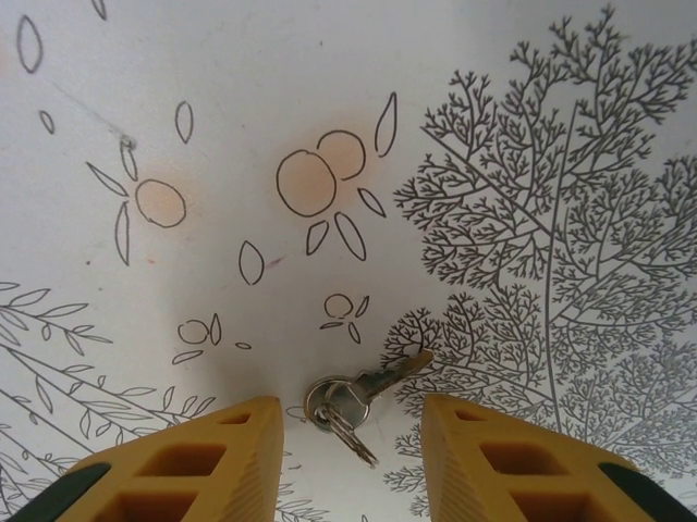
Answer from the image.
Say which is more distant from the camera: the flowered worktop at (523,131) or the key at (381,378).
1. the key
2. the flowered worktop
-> 1. the key
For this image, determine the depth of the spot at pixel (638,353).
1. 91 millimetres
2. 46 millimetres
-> 1. 91 millimetres
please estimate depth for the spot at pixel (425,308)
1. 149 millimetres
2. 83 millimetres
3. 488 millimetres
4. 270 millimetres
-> 2. 83 millimetres
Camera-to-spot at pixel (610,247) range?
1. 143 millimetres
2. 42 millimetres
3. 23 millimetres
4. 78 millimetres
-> 4. 78 millimetres
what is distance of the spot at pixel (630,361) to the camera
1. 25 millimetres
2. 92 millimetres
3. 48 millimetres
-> 2. 92 millimetres
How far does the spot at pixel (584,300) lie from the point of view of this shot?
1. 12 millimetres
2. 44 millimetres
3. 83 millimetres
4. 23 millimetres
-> 3. 83 millimetres
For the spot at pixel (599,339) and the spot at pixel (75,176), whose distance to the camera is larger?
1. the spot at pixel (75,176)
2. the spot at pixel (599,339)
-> 2. the spot at pixel (599,339)
